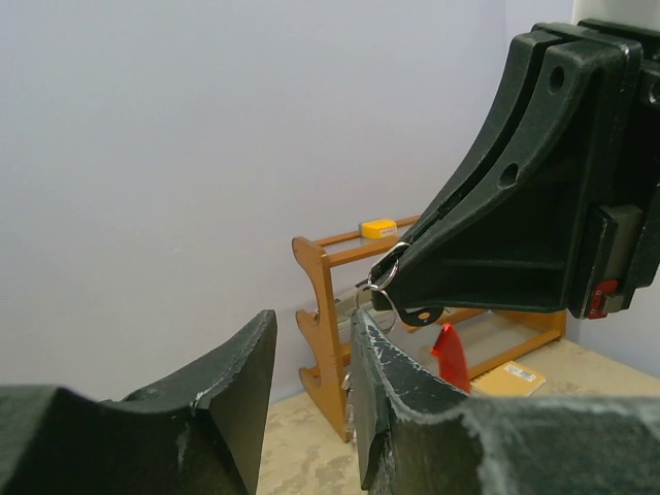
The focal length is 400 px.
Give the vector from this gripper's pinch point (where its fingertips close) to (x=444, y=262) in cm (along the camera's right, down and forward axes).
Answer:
(5.4, -2.0, 2.1)

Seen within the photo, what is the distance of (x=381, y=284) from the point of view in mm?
177

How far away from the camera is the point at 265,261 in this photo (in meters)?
0.701

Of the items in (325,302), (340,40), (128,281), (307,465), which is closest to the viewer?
(325,302)

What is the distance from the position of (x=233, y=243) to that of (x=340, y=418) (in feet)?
1.067

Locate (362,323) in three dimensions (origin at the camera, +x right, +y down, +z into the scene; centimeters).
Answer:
(0.9, 2.4, 13.1)

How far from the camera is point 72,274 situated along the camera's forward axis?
1.902 feet

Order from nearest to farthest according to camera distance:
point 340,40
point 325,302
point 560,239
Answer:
point 560,239, point 325,302, point 340,40

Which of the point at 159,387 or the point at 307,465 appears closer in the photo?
the point at 159,387

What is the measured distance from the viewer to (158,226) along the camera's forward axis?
24.28 inches

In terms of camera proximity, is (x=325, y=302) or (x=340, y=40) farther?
(x=340, y=40)

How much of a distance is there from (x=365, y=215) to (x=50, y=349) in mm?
554

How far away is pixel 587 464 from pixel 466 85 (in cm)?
88.0

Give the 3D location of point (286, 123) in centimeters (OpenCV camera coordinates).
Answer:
(-8.1, -21.2, 66.6)

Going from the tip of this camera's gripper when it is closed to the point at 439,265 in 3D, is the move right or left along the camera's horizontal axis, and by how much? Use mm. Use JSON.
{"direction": "right", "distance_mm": 53}

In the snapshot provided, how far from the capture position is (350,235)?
24.64 inches

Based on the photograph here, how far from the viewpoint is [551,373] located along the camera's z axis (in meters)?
0.698

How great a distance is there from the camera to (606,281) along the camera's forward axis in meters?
0.147

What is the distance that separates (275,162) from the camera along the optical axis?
67.2 centimetres

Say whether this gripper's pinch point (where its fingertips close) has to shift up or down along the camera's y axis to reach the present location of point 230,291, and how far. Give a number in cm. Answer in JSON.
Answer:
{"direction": "down", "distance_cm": 4.4}

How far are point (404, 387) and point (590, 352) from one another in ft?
2.702

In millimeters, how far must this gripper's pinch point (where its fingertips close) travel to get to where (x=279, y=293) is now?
586

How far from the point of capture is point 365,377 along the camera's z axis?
3.82 inches

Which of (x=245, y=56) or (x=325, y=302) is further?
(x=245, y=56)

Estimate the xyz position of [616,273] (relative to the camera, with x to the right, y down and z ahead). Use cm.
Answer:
(10.3, 0.8, 14.5)

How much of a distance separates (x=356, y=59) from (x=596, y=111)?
642 millimetres

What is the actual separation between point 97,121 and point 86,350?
0.340 meters
